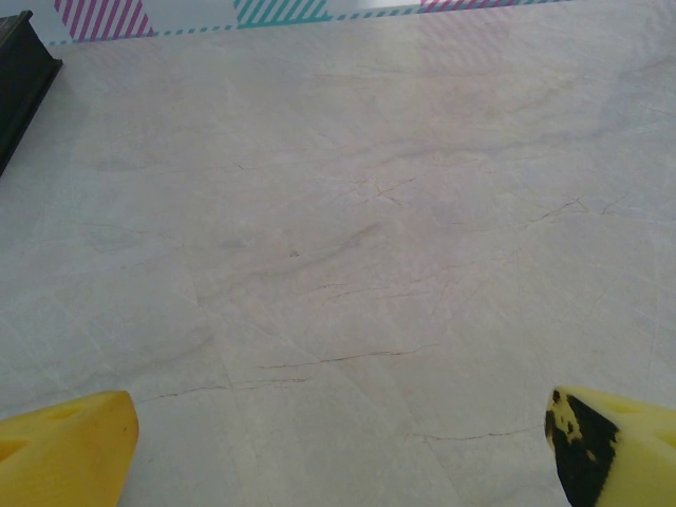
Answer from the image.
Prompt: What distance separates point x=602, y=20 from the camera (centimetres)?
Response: approximately 31.8 centimetres

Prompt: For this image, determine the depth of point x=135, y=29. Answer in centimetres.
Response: approximately 40.9 centimetres

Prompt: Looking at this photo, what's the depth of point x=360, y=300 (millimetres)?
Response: approximately 184 millimetres

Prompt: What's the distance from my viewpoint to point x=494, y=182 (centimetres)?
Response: approximately 22.1 centimetres

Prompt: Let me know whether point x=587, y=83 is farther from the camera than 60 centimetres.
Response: no

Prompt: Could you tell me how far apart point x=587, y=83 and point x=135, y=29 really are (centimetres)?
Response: approximately 40.5 centimetres

